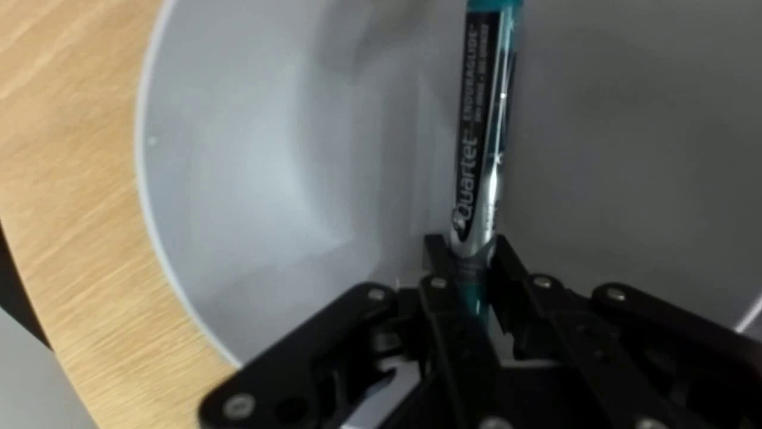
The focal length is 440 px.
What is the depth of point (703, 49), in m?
0.126
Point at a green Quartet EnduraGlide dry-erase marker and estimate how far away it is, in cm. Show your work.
Location: (485, 155)
Edge pixels: (457, 155), (503, 160)
Apparent span = √((503 - 457)² + (160 - 155)²) = 46 px
Real span ≈ 1.5 cm
Depth = focal length × real span / apparent span = 440 × 1.5 / 46 = 14.3 cm
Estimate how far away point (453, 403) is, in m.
0.075
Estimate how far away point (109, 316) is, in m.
0.205
